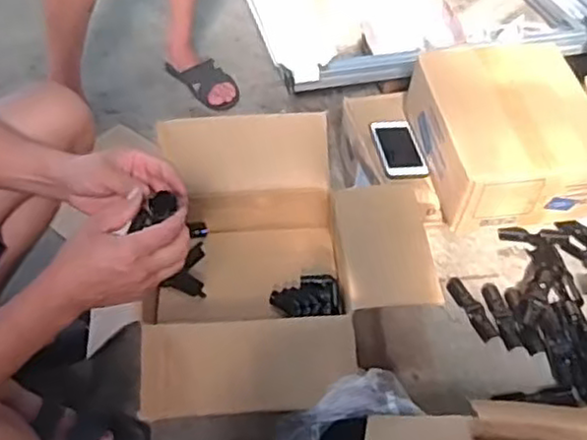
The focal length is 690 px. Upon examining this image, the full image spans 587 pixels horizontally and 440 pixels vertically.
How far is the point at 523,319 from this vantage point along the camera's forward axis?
114.5 centimetres

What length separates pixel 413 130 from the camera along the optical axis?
1302 mm

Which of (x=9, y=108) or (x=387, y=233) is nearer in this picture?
(x=9, y=108)

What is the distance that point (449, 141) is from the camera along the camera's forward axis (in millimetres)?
1138

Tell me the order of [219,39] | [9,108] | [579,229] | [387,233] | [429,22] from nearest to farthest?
1. [9,108]
2. [387,233]
3. [579,229]
4. [429,22]
5. [219,39]

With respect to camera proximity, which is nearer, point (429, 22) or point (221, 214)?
point (221, 214)

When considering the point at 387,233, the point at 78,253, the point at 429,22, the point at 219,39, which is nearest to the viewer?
the point at 78,253

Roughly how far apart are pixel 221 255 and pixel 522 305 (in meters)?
0.52

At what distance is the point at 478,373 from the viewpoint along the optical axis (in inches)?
42.69

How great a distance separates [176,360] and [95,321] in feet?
0.62

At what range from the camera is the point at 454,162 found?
112.7 cm

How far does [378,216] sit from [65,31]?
0.74 meters

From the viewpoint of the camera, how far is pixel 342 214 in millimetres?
1147

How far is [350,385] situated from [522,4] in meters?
1.32

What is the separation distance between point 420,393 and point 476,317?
0.18m

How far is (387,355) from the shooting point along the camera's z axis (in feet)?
3.60

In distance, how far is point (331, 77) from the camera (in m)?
1.40

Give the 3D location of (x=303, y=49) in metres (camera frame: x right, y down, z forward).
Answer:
(0.022, -0.355, 1.436)

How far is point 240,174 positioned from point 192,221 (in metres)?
0.12

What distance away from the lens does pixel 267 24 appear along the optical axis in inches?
60.97

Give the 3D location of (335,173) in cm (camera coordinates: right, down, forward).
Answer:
(8.6, -9.5, 142.0)

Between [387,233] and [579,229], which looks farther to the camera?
[579,229]

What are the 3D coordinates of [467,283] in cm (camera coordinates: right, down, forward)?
(30.7, 11.3, 121.4)
